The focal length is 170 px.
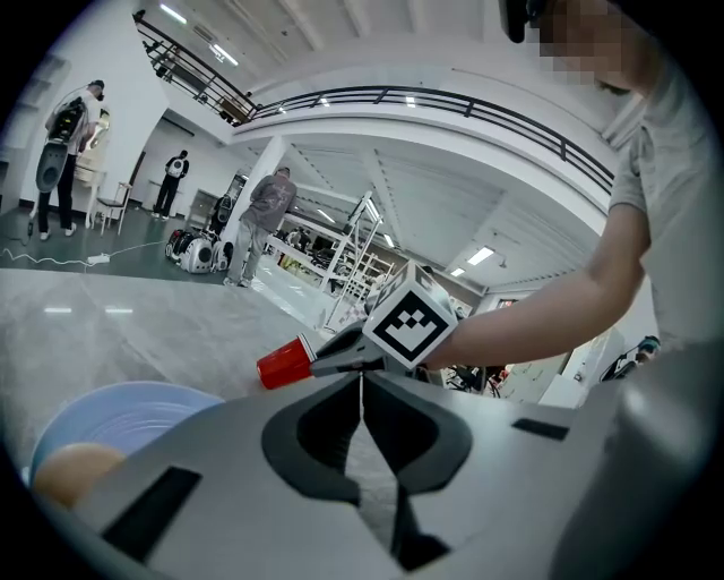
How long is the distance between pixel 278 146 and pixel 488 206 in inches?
133.21

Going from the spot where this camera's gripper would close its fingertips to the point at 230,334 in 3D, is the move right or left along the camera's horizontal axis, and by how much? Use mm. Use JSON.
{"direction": "left", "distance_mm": 262}

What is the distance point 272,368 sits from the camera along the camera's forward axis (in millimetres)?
220

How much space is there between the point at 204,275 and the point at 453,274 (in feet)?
17.699

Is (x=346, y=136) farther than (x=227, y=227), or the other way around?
(x=227, y=227)

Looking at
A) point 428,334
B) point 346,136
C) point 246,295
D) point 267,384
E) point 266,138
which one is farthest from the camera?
point 266,138

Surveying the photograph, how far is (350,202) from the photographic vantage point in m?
1.731

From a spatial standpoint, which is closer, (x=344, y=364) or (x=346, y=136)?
(x=344, y=364)

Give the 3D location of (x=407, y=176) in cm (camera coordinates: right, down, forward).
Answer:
(75.3, -177.4, 238.0)

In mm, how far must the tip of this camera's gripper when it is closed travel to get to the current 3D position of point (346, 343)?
137

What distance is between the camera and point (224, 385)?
0.605 ft

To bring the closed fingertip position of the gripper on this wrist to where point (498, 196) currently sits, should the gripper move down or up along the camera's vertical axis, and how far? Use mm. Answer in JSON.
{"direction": "up", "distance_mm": 1237}

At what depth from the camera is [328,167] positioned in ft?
10.561

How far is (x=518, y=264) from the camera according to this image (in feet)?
9.176

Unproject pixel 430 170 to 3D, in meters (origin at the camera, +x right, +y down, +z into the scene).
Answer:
(0.968, -1.623, 1.993)

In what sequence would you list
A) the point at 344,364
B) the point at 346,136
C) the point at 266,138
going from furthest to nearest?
the point at 266,138
the point at 346,136
the point at 344,364

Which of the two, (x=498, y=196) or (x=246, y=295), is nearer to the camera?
(x=246, y=295)

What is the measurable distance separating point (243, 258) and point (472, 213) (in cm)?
342.1

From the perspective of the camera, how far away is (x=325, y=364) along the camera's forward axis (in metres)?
0.200

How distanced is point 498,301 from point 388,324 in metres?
5.378

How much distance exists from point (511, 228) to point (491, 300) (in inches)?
106.54

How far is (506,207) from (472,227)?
104.2 centimetres

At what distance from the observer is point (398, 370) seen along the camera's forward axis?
15.8cm

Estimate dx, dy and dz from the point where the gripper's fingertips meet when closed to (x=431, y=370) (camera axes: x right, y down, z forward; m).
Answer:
(0.079, 0.048, 0.078)

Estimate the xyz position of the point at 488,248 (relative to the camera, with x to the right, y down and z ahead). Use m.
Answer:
(2.175, -0.668, 2.477)

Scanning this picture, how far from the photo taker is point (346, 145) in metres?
1.898

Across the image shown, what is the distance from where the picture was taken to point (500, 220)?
81.12 inches
